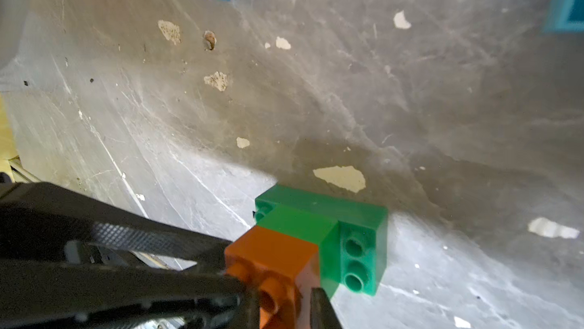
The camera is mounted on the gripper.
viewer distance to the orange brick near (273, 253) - 10 cm
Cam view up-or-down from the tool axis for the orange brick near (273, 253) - up
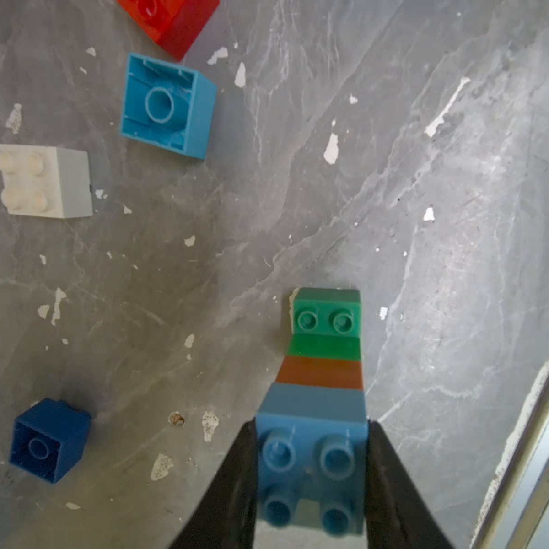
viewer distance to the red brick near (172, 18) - 13 cm
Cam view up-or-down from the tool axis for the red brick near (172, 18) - up
